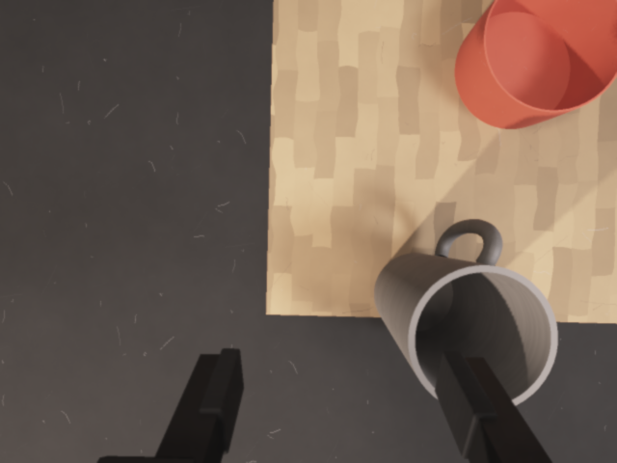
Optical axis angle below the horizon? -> 88 degrees
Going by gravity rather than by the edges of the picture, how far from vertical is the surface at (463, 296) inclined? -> 3 degrees
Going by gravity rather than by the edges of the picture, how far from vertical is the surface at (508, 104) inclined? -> 0 degrees
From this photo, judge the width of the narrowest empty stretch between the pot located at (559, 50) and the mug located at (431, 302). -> 89 mm
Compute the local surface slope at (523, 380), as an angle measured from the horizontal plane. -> 88 degrees
